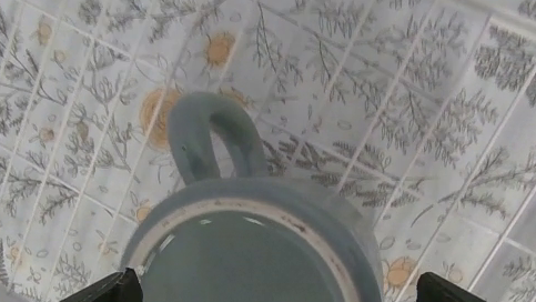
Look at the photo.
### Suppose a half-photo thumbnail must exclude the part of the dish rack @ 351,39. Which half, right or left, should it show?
left

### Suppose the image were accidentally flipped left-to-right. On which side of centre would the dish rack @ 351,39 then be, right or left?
left

